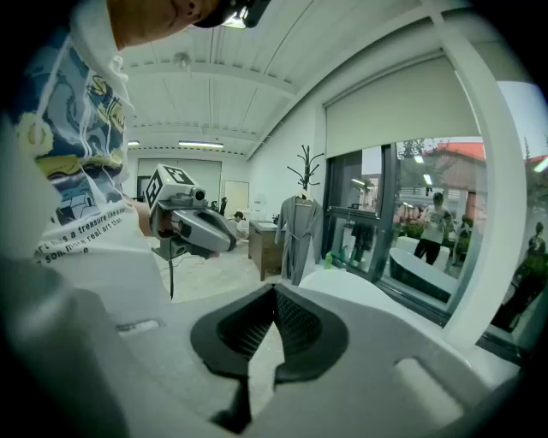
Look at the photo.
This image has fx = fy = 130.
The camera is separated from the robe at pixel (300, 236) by 4ft.
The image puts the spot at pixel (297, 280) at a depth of 4ft.
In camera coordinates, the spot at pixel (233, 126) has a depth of 9ft.
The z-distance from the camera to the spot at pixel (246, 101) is 6ft.
